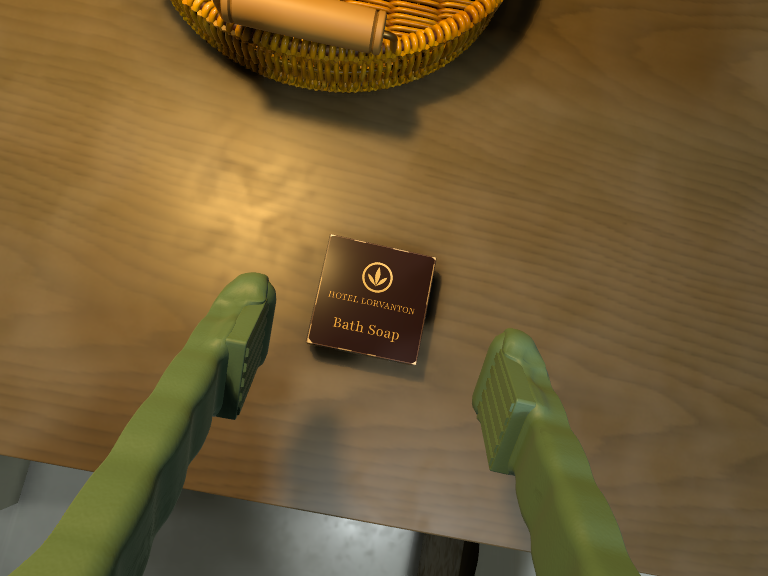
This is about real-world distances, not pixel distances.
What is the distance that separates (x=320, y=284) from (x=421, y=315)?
0.050 m

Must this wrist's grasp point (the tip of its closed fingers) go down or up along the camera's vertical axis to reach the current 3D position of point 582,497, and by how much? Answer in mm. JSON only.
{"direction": "down", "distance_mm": 25}

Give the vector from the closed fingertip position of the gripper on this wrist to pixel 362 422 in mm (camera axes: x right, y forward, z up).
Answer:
(-8, 77, -46)

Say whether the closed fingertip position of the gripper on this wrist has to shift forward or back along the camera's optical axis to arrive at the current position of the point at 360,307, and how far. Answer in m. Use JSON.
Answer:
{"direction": "forward", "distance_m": 0.068}

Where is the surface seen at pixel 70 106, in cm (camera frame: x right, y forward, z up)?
(-15.9, 26.1, 9.2)

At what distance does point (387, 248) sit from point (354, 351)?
0.170 feet

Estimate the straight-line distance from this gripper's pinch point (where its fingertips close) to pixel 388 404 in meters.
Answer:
0.088

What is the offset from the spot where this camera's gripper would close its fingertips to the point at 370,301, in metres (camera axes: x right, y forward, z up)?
(-0.004, 0.069, 0.014)

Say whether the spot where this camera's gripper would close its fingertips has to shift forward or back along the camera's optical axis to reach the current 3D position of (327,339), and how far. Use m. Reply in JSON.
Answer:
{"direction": "forward", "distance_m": 0.064}

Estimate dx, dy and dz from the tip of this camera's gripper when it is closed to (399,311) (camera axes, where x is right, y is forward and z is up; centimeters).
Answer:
(0.9, 6.9, 0.9)

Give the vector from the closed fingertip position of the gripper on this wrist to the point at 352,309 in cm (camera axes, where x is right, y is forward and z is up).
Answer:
(-1.3, 6.7, 1.0)

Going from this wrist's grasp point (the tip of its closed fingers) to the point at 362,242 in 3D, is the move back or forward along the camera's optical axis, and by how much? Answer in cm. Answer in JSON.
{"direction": "forward", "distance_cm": 7.3}

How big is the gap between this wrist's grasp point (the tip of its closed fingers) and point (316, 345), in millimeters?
80

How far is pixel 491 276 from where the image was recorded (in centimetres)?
27.1

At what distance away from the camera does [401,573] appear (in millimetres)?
1044

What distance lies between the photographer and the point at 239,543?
1021 mm

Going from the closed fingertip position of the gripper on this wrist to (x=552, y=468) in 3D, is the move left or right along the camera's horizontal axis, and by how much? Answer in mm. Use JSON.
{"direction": "right", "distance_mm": 41}

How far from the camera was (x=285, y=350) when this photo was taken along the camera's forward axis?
25.4cm

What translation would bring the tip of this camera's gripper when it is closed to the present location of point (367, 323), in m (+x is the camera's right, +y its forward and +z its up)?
(-0.006, 0.067, 0.003)

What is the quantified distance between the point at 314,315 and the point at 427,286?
0.182ft
